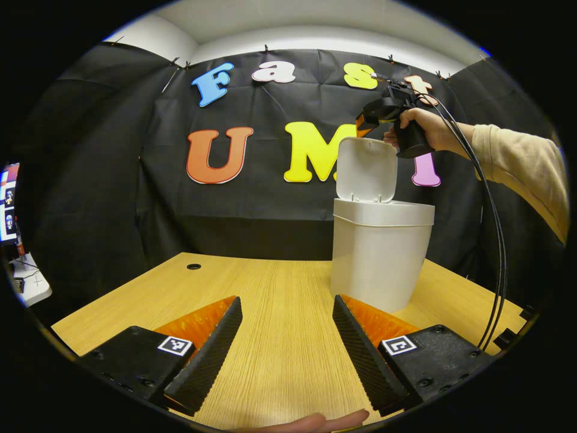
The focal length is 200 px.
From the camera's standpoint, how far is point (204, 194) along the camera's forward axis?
0.732 meters

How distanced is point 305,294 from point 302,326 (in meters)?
0.140

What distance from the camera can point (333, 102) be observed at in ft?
2.421

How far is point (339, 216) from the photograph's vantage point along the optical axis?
41.2 cm

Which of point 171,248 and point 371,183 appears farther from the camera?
point 171,248

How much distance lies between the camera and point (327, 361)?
22.0 centimetres

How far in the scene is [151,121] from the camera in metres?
0.658

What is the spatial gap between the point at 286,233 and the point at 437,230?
26.89 inches

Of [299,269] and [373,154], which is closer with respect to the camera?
[373,154]

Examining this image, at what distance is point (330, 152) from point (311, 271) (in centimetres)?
53.8

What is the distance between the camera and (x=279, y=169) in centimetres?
74.7

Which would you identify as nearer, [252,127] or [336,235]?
[336,235]

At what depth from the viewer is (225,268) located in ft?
2.010

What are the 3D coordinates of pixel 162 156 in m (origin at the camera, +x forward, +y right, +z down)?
(0.694, -0.569, -0.313)

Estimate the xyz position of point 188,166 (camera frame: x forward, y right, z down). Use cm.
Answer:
(72.2, -42.9, -24.7)

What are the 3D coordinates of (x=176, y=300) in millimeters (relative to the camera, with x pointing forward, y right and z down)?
(367, -273, 230)

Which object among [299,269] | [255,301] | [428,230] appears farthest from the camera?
[299,269]

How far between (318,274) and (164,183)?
0.755m

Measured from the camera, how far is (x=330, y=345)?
26.2 centimetres

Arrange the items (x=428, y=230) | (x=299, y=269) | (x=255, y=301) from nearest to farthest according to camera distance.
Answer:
(x=428, y=230) → (x=255, y=301) → (x=299, y=269)

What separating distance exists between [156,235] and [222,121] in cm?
65.5

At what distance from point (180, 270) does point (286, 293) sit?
36.7cm

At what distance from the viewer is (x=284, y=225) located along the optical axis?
2.392ft
